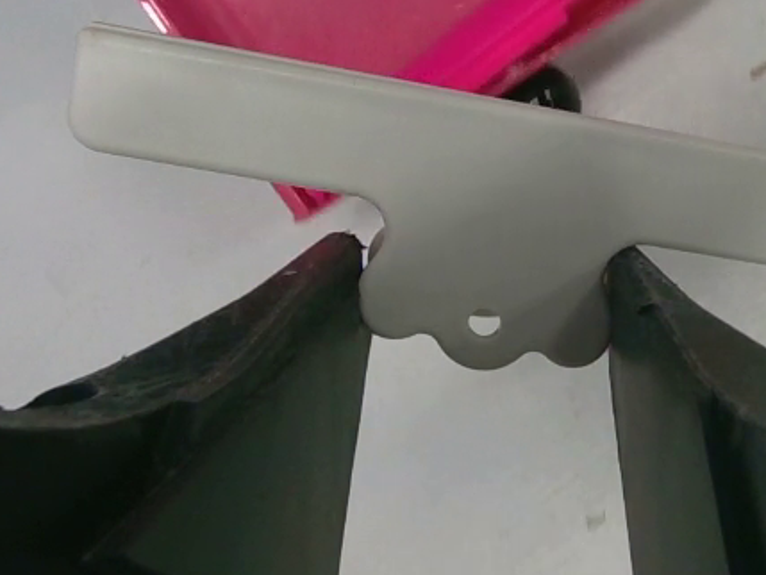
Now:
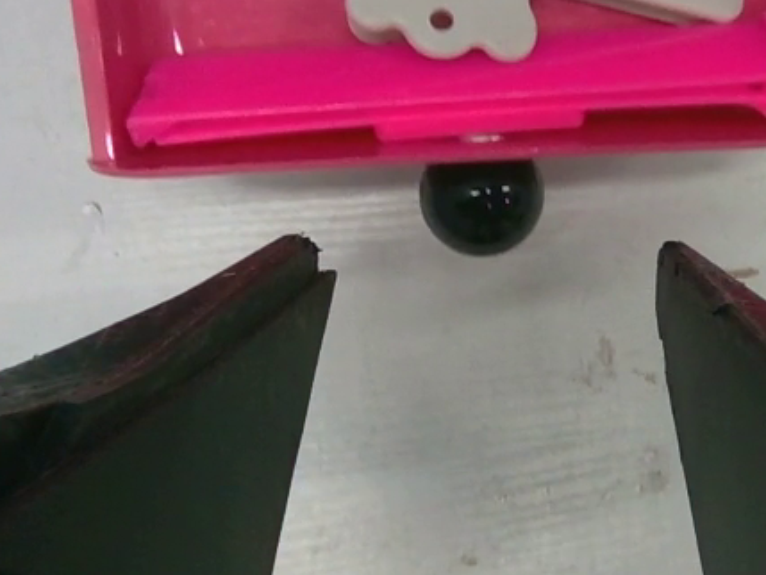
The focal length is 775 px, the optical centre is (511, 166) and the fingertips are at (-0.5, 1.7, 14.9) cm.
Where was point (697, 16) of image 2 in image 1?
out of view
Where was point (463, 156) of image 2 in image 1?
[509, 85]
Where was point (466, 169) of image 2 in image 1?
[517, 94]
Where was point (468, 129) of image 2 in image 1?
[504, 63]
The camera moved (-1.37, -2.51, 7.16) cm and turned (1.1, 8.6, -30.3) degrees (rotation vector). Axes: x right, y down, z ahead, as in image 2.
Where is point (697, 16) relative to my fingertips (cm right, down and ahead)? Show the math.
Match in image 1: out of view, so can't triangulate
Estimated depth ≈ 19.6 cm
Right of the camera = (x - centre x) × depth / focal length = (697 - 511) × 19.6 / 775 = 4.7 cm
Down from the camera = (y - centre y) × depth / focal length = (16 - 166) × 19.6 / 775 = -3.8 cm
Offset = (right, down, depth) - fingertips = (4.7, -3.8, 19.6) - (-0.5, 1.7, 14.9) = (5.2, -5.5, 4.7) cm
If I closed now, would that point be between the fingertips? no
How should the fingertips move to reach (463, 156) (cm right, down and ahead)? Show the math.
Match in image 1: (509, 85)
Lens distortion: small
Without the rotation = (509, 85) rotated by (-1.1, -8.6, 30.3) degrees = (435, 79)
Shift in y = 79 - 156 = -77 px
Pixels from centre = 79 - 166 = -87 px
Depth = (focal length × move down - pixels from centre × move ahead) / shift = (775 × (-2.51) - (-87) × 7.16) / (-77) = (-1945.25 - (-622.92)) / (-77) = -1322.33 / (-77) = 17.2 cm
Right of the camera = (x - centre x) × depth / focal length = (463 - 511) × 17.2 / 775 = -1.1 cm
Down from the camera = (y - centre y) × depth / focal length = (156 - 166) × 17.2 / 775 = -0.2 cm
Offset = (right, down, depth) - fingertips = (-1.1, -0.2, 17.2) - (-0.5, 1.7, 14.9) = (-0.6, -1.9, 2.3) cm
If I closed now, would that point be between the fingertips? no
